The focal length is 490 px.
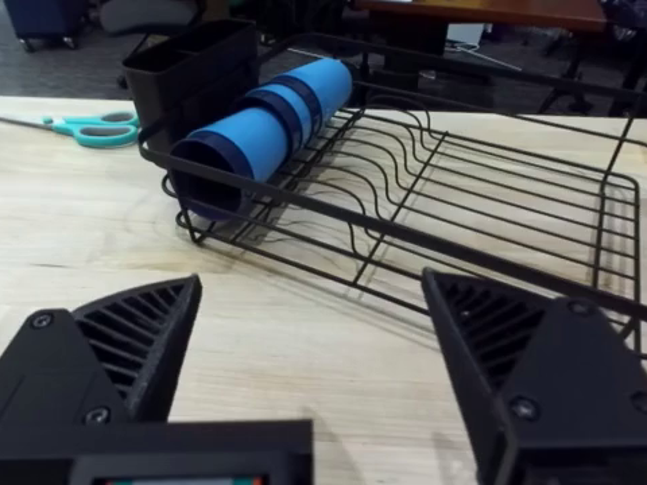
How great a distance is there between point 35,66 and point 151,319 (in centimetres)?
356.7

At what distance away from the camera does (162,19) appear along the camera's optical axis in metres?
2.35

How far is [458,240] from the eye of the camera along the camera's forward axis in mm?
441

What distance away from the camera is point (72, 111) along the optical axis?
61.4 cm

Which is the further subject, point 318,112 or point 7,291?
point 318,112

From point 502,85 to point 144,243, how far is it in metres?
3.13

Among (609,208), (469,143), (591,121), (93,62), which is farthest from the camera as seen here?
(93,62)

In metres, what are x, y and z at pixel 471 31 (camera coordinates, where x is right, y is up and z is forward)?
(0.975, 1.401, 3.285)

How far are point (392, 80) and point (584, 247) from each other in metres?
1.35

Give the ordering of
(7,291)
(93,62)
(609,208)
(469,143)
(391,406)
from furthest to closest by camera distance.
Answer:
(93,62)
(469,143)
(609,208)
(7,291)
(391,406)

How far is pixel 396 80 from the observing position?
1.67m

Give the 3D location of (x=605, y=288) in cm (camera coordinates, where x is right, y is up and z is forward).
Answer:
(22.5, -3.7, 40.2)

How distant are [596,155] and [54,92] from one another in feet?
9.78

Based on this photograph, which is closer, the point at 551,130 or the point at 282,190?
the point at 282,190

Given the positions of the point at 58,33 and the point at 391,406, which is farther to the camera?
the point at 58,33

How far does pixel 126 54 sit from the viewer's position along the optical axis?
320.5 centimetres

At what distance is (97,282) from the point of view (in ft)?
1.28

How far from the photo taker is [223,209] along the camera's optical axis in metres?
0.41

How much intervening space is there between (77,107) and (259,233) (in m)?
0.36

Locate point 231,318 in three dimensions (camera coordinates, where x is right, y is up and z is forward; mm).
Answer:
(-69, -57, 368)

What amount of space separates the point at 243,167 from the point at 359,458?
0.22 metres

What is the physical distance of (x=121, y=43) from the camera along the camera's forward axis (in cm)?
336.5

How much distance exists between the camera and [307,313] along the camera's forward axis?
37.5cm
